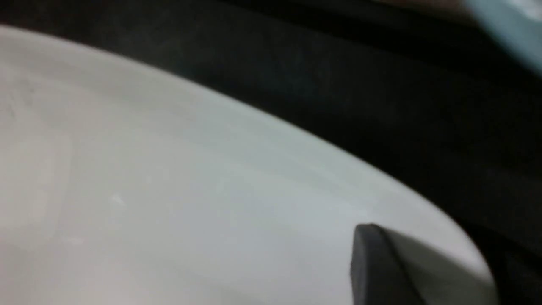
1. The spot at pixel (253, 198) closer than the spot at pixel (16, 90)? Yes or no?
yes
2. How far from the camera would you say the spot at pixel (168, 109) is?
Roughly 13.8 centimeters.
3. Estimate the real-world distance between the spot at pixel (253, 198) and the spot at pixel (163, 142).
About 4.1 centimeters apart.
4. What's the length of the vector from the spot at pixel (396, 191) to the spot at pixel (16, 90)?
Close to 15.3 centimeters.
5. Compute the depth of the spot at pixel (163, 142) in camera coordinates.
About 14.5 centimeters from the camera.
6. What distance is there between the spot at pixel (168, 109) and the spot at pixel (249, 239)?
5.5 centimeters
7. Please tell me the depth of the spot at pixel (396, 191) as seen from the camera.
Estimated at 10.7 centimeters.
